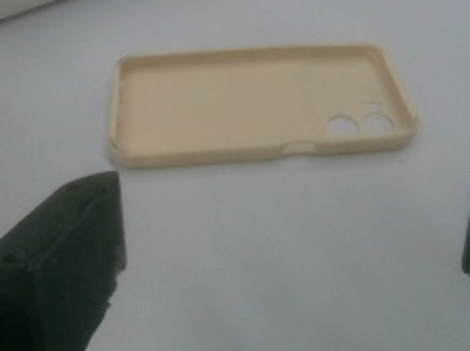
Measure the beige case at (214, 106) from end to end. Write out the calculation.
Physical size ≈ 17.0 cm
Opposite edges: (109, 114), (402, 94)
Size in the image = sqrt((402 - 109)^2 + (114 - 94)^2) = 294 px
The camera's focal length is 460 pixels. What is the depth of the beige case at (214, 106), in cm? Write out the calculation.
Distance from the camera = focal length * physical size / size in the image = 460 * 17.0 / 294 = 26.6 cm
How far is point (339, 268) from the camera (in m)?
0.206
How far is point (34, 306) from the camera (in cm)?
6.4
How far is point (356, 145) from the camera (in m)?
0.245
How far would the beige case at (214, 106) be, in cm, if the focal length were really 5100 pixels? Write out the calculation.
Distance from the camera = focal length * physical size / size in the image = 5100 * 17.0 / 294 = 294.9 cm
